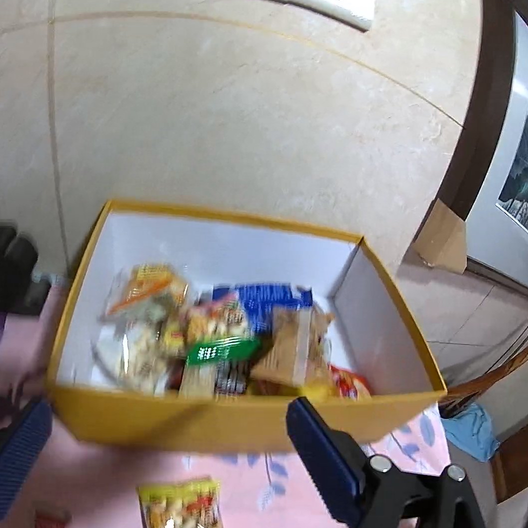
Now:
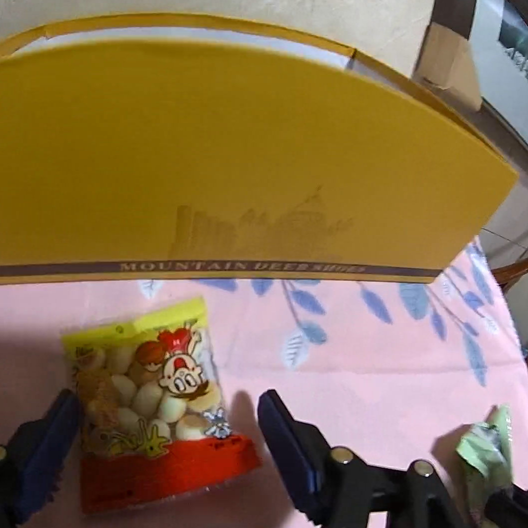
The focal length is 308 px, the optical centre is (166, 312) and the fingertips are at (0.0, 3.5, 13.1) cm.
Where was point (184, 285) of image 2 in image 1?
[208, 461]
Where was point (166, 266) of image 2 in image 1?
[199, 445]
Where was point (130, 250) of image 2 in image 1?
[178, 433]
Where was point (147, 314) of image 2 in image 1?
[189, 481]
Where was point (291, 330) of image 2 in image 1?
[265, 487]
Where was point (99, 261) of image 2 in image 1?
[159, 438]
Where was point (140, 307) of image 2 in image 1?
[183, 473]
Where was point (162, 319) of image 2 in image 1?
[197, 486]
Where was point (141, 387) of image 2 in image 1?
[186, 520]
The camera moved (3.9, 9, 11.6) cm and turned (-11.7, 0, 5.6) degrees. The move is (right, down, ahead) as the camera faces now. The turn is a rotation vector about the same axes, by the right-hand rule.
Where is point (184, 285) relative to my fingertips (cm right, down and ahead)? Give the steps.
Same point in image 1: (208, 461)
Lens distortion: too large to triangulate
Estimated depth ≈ 16.2 cm
Right of the camera = (x − centre x) × depth ÷ focal length = (184 − 166) × 16.2 ÷ 308 = 0.9 cm
Down from the camera = (y − centre y) × depth ÷ focal length = (285 − 312) × 16.2 ÷ 308 = -1.4 cm
From the fingertips = (right, down, depth) − fingertips = (0.9, -1.4, 16.2) − (0.0, 3.5, 13.1) = (0.9, -4.9, 3.1) cm
Between the fingers? no
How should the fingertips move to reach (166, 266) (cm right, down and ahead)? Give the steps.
Same point in image 1: (199, 445)
Lens distortion: too large to triangulate
Estimated depth ≈ 15.3 cm
Right of the camera = (x − centre x) × depth ÷ focal length = (166 − 166) × 15.3 ÷ 308 = 0.0 cm
Down from the camera = (y − centre y) × depth ÷ focal length = (266 − 312) × 15.3 ÷ 308 = -2.3 cm
From the fingertips = (right, down, depth) − fingertips = (0.0, -2.3, 15.3) − (0.0, 3.5, 13.1) = (0.0, -5.8, 2.2) cm
Between the fingers? no
